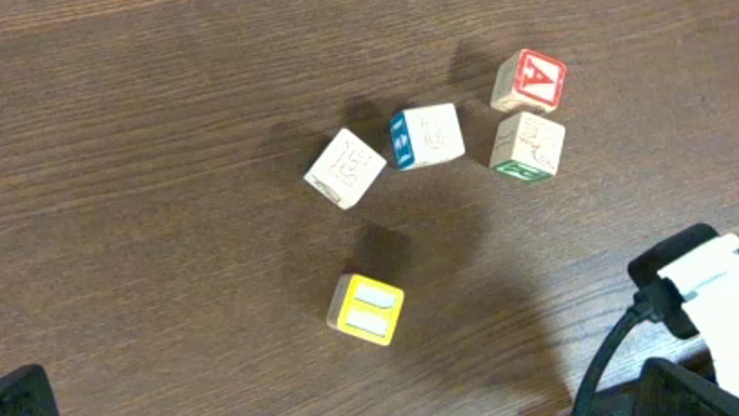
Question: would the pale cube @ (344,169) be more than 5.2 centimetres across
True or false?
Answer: false

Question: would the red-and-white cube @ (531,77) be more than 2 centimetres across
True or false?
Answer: true

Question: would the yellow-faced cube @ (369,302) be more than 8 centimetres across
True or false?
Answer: false

